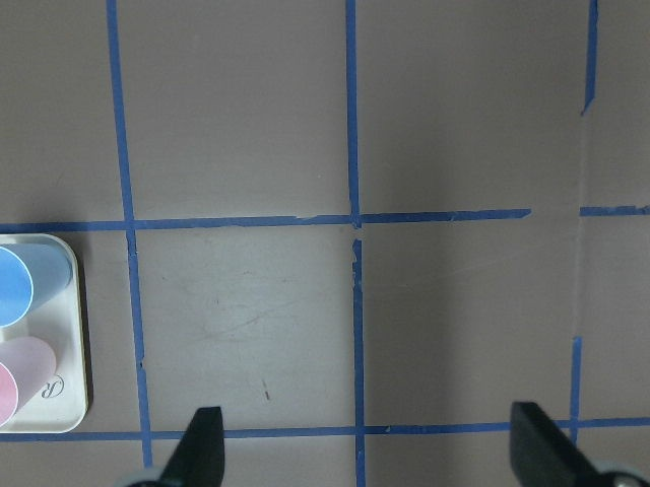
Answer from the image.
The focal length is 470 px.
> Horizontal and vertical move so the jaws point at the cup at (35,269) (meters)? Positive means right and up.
[-0.283, 0.005]
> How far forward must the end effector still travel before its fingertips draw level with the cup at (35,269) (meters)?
0.271
